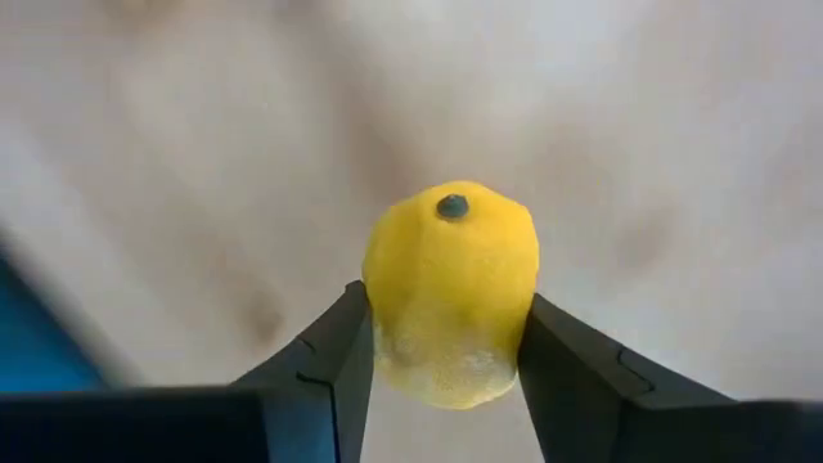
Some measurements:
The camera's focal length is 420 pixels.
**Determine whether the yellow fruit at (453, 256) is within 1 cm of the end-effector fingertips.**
No

